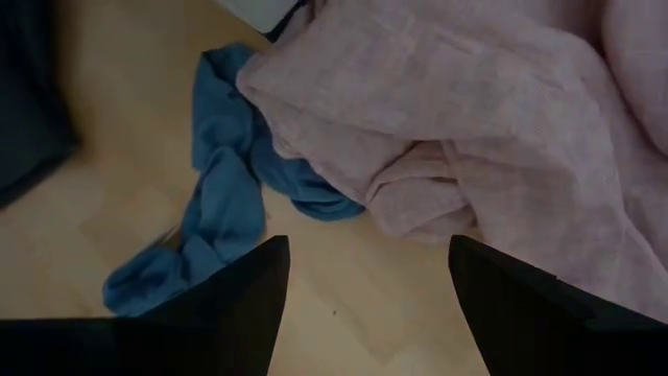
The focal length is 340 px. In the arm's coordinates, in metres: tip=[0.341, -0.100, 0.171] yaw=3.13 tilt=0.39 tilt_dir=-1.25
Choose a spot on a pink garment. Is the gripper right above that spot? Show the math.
Pink garment: pixel (491, 136)
Spot straight below the gripper: (376, 217)
Offset right in the image ≈ 0.057 m
Offset up in the image ≈ 0.046 m
Image right, in the arm's axes = (cos(yaw), sin(yaw)) = (cos(3.13), sin(3.13)) = (-1.000, 0.012)
Image up, in the arm's axes = (-sin(yaw), cos(yaw)) = (-0.012, -1.000)
Move = offset right × image right + offset up × image up = 0.057 × (-1.000, 0.012) + 0.046 × (-0.012, -1.000) = (-0.058, -0.045) m
New position = tip + move = (0.341, -0.100) + (-0.058, -0.045) = (0.283, -0.145) m
Length of the move = √((-0.058)² + (-0.045)²) = 0.073 m
Lined up (within 0.02 m)? 0.073 ≥ 0.02, so no
